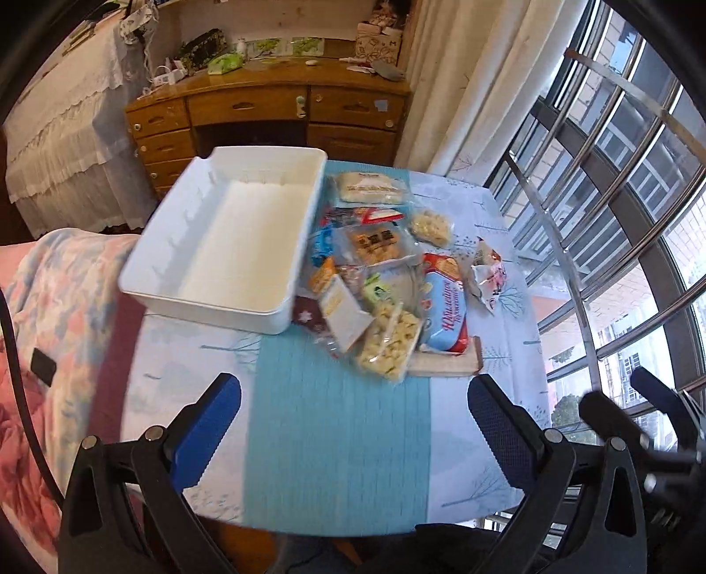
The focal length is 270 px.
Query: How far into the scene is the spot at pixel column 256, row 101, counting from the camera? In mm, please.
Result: 748 mm
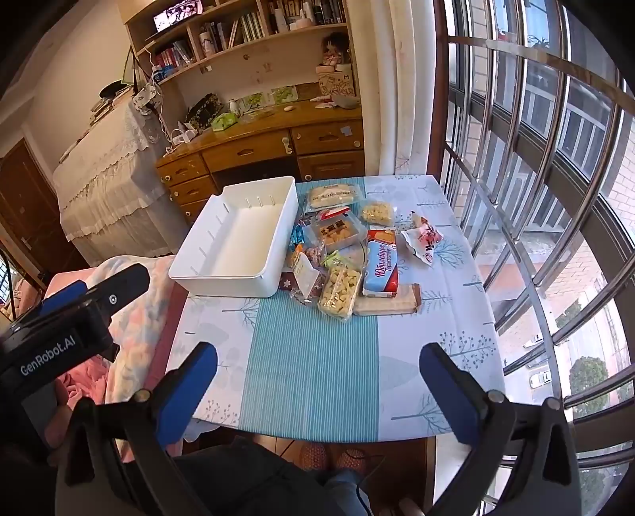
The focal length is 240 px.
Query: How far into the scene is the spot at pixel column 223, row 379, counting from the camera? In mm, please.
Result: 397 mm
